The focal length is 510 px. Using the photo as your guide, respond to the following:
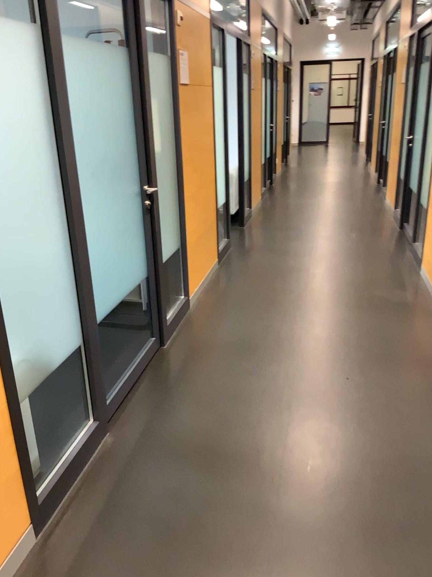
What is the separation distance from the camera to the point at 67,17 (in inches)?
142

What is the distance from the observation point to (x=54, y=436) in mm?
2270

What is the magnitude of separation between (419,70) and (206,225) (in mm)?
2411

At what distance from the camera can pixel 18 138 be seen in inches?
66.8

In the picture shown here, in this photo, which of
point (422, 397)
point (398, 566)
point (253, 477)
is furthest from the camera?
point (422, 397)

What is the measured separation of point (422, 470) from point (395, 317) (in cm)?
160

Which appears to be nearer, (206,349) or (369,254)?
(206,349)

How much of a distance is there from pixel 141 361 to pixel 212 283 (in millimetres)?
1430

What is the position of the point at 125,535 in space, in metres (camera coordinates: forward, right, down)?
(1.86, -0.33, 0.89)

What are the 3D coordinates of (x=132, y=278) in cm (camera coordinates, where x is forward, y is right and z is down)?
(282, -46, -5)

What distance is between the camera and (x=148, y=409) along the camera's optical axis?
2.63 metres

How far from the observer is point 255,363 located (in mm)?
3040

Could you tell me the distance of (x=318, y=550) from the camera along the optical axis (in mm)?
1781

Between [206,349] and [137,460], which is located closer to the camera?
[137,460]

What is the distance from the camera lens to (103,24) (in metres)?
3.60

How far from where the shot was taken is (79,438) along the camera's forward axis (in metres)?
2.25

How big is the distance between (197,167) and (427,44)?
7.48 feet

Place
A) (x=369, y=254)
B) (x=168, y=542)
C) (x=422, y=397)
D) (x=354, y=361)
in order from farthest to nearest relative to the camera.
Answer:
1. (x=369, y=254)
2. (x=354, y=361)
3. (x=422, y=397)
4. (x=168, y=542)

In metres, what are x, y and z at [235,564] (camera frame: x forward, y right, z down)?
(1.74, 0.07, 0.93)

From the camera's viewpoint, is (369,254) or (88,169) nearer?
(88,169)

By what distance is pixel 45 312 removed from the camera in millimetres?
1921

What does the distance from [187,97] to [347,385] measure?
2.32 m

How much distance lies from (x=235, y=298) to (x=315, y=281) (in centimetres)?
76
